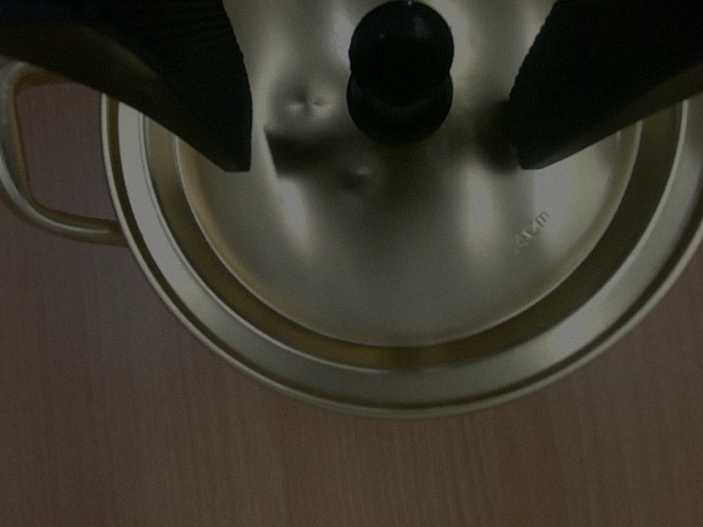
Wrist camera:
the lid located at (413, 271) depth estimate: 0.134 m
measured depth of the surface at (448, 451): 0.198 m
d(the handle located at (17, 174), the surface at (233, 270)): 0.063 m
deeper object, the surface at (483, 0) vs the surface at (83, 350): the surface at (83, 350)
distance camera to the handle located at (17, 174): 0.123 m
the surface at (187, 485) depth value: 0.207 m
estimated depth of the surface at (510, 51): 0.134 m
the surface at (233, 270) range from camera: 0.141 m
